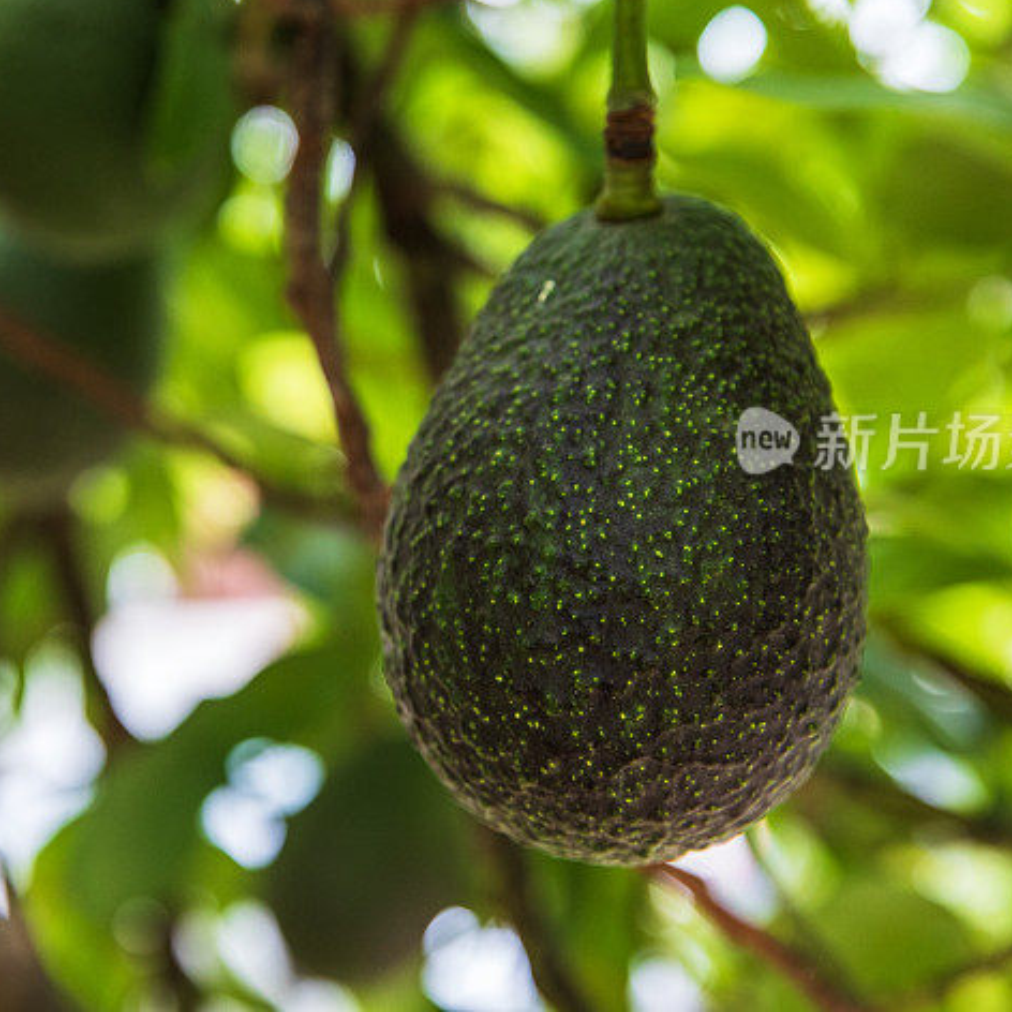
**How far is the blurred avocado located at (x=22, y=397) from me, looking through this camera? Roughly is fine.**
~77 centimeters

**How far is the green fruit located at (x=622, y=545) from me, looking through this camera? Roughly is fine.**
~42 centimeters

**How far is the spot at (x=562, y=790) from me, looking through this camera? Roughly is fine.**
~43 centimeters

